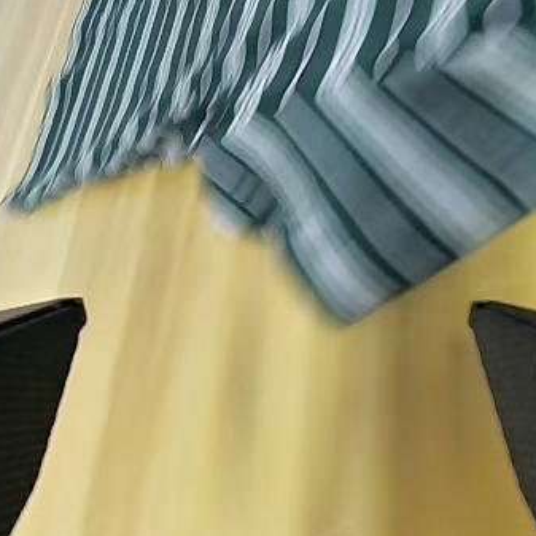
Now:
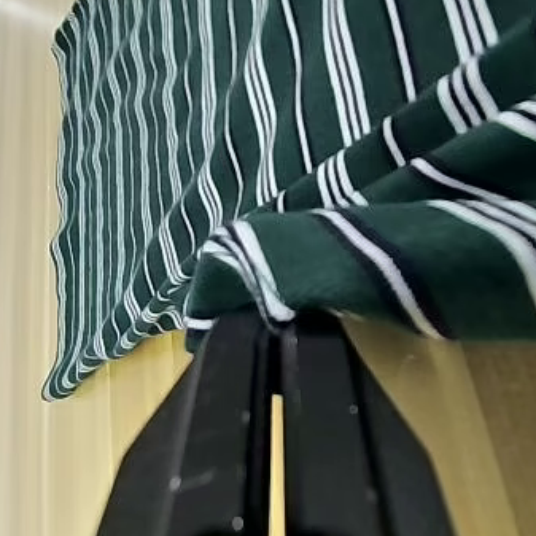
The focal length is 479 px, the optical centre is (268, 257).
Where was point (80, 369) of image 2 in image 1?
[36, 181]
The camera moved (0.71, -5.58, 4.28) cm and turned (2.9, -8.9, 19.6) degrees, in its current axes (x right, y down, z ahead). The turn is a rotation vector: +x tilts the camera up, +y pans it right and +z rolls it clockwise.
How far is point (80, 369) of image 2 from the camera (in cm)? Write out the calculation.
In image 1: (36, 181)
Lens distortion: small
Without the rotation = (36, 181) rotated by (-2.9, 8.9, -19.6) degrees = (114, 274)
Disparity in y = 274 − 369 = -95 px
Pixels from centre = 274 − 257 = 17 px
Depth = (focal length × move down − pixels from centre × move ahead) ÷ disparity = (479 × (-5.58) − 17 × 4.28) ÷ (-95) = (-2672.82 − 72.76) ÷ (-95) = -2745.58 ÷ (-95) = 28.9 cm
